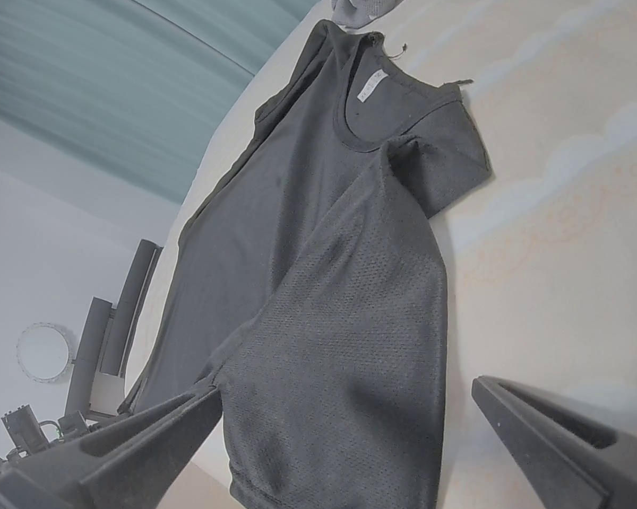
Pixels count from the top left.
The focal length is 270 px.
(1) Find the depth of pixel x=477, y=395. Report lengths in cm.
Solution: Roughly 7.4 cm
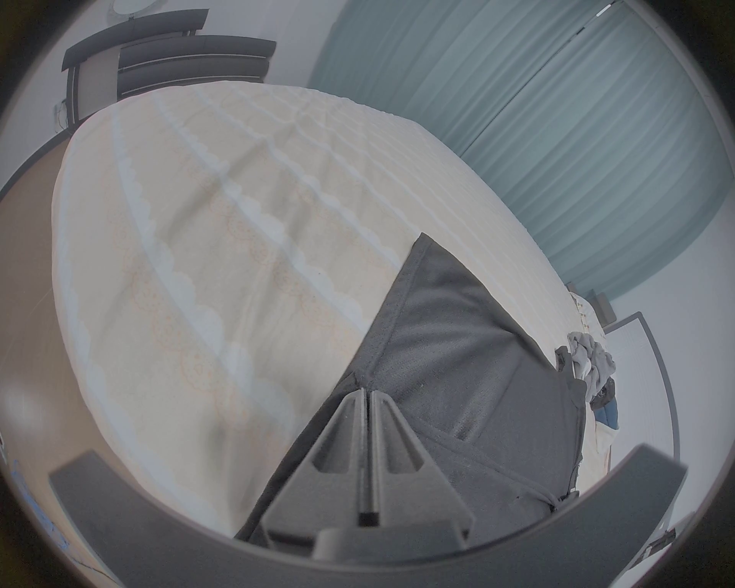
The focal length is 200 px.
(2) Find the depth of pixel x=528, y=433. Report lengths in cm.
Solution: Roughly 16.3 cm
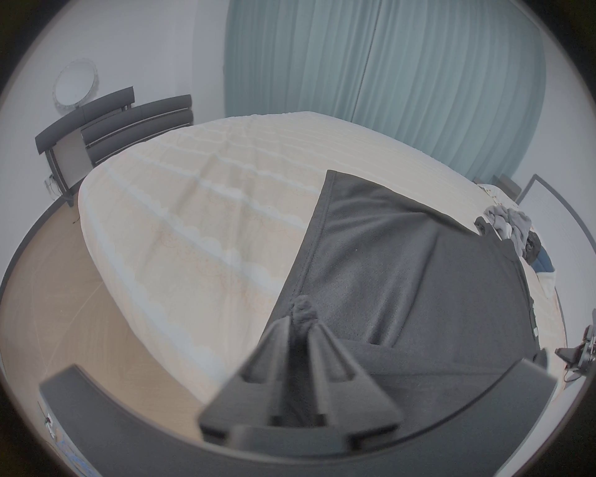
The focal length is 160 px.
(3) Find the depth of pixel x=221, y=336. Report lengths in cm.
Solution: Roughly 9.5 cm
